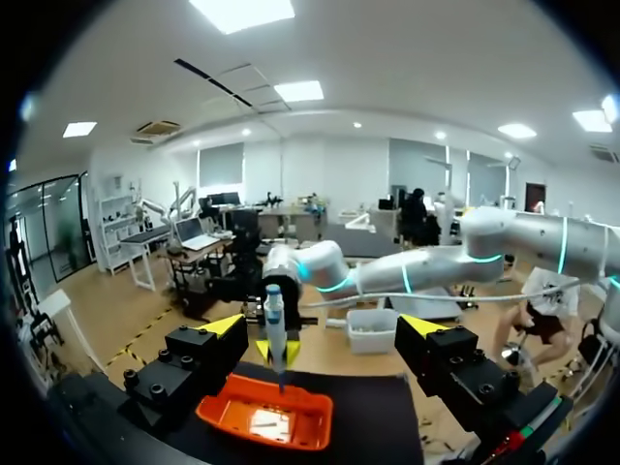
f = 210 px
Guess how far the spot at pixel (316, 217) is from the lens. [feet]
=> Roughly 11.9 ft.
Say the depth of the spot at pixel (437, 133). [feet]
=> Roughly 10.9 ft.
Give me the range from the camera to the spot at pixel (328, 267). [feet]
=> Roughly 1.6 ft.
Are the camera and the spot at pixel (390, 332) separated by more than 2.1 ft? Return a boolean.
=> True
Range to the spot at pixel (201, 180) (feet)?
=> Roughly 17.1 ft.
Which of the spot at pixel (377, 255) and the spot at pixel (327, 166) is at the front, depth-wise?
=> The spot at pixel (377, 255).
